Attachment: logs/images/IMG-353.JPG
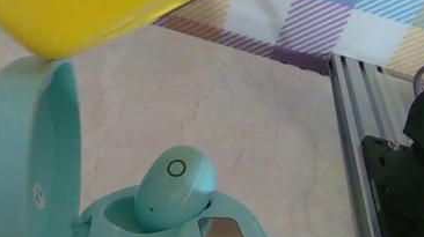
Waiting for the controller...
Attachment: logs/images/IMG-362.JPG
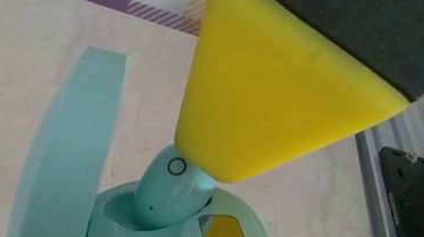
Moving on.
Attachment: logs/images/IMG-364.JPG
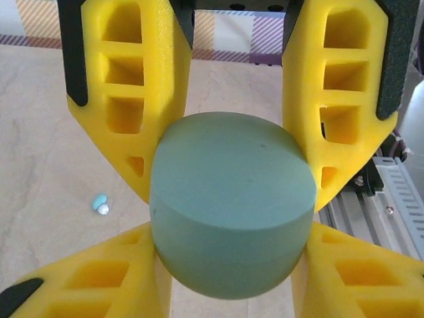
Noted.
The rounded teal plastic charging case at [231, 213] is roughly 1.4 in across.
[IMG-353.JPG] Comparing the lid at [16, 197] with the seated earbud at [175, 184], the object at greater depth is the seated earbud.
